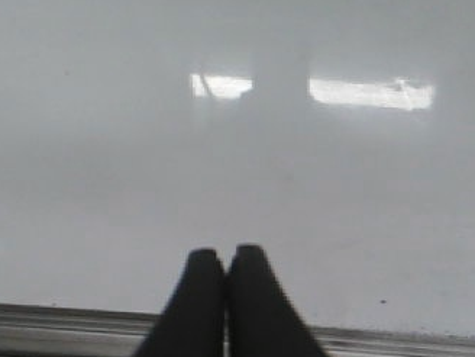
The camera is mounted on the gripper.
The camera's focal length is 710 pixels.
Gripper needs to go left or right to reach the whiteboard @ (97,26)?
Left
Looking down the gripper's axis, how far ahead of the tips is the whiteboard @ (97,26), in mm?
157 millimetres
